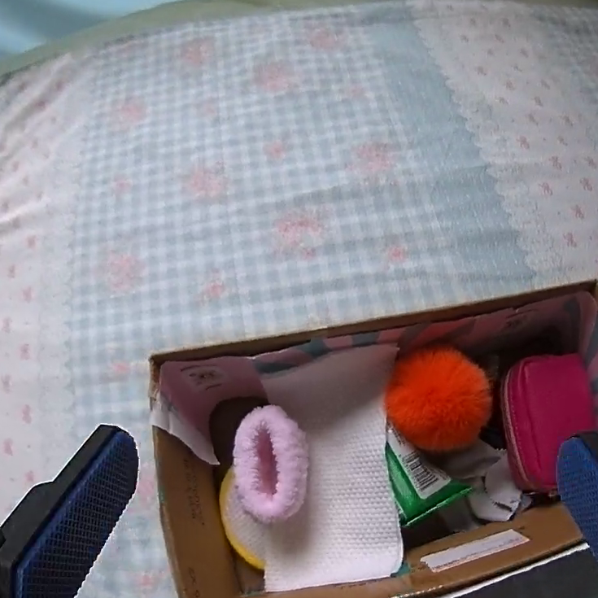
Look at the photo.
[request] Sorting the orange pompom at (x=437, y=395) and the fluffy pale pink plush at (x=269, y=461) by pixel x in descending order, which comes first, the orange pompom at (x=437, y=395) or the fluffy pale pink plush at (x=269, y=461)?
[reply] the orange pompom
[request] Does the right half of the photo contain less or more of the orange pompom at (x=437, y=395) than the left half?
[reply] more
